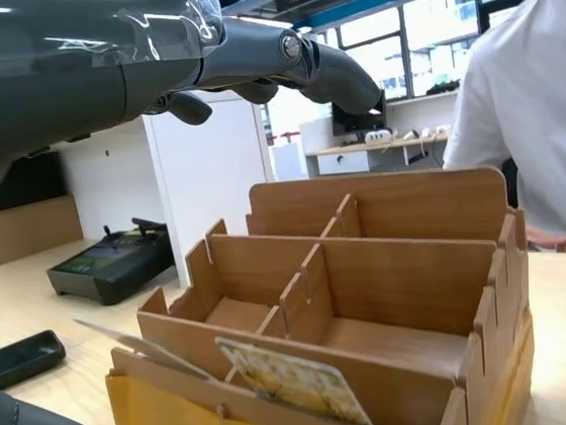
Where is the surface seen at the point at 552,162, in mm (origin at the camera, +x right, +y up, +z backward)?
(417, 78, -695)

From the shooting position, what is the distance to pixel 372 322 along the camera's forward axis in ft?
0.847

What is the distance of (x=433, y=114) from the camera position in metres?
2.834

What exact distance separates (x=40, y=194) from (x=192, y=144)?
685 millimetres

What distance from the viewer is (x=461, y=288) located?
222 millimetres

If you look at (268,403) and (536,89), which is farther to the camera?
(536,89)

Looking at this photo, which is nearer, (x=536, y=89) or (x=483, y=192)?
(x=483, y=192)

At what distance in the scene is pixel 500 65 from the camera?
68.3 cm

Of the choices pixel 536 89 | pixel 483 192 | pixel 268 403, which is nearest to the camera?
pixel 268 403

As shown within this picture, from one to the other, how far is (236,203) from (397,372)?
0.461 meters

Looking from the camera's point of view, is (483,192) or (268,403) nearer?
(268,403)

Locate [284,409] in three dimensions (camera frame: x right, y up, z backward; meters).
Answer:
(0.000, -0.078, -0.176)

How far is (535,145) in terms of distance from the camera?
27.39 inches

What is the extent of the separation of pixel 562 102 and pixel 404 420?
25.81 inches

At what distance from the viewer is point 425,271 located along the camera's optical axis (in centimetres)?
23.0

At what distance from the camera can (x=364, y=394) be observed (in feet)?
0.605

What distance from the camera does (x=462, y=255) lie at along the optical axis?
217 millimetres

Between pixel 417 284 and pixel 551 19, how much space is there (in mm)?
598

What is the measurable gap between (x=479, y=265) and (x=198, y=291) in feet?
0.610

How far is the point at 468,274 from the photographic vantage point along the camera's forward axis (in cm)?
21.8

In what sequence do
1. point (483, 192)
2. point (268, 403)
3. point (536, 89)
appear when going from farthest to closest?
1. point (536, 89)
2. point (483, 192)
3. point (268, 403)

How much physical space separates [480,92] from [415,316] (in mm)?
580

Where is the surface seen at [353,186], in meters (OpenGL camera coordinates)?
(0.046, 0.017, -0.294)
